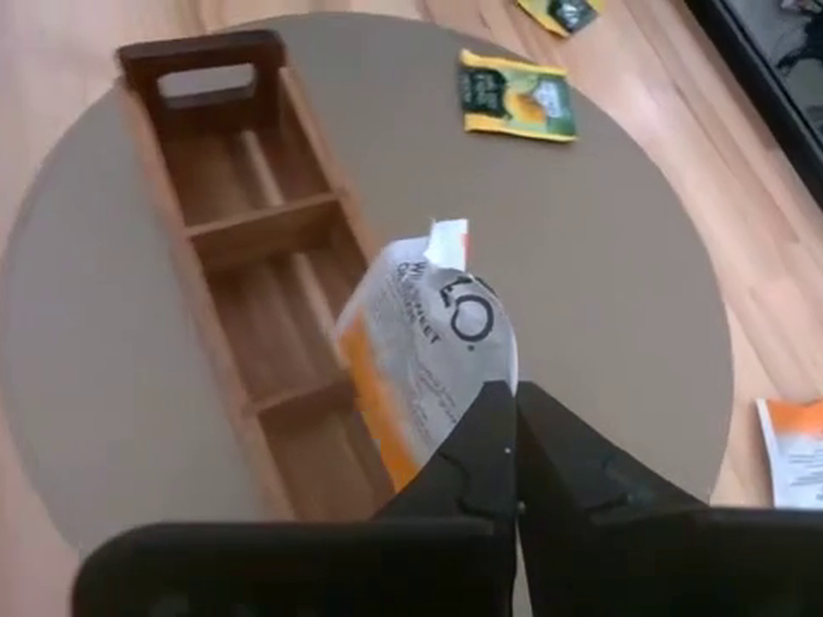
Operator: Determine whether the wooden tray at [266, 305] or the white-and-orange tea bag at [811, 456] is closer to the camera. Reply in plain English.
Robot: Looks like the wooden tray.
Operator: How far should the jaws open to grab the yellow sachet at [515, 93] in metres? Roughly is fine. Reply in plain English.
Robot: Best guess: 0.08 metres.
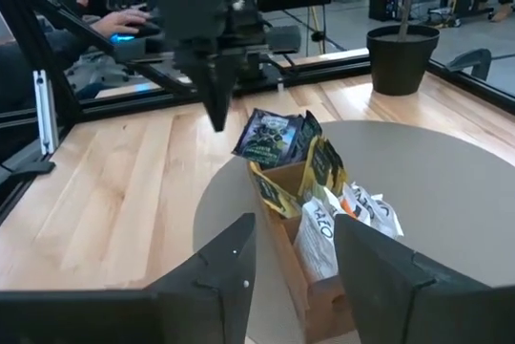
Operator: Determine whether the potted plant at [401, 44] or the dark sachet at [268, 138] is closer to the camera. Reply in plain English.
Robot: Looks like the dark sachet.
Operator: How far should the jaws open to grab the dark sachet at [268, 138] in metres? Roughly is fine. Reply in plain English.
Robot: Best guess: 0.06 metres.
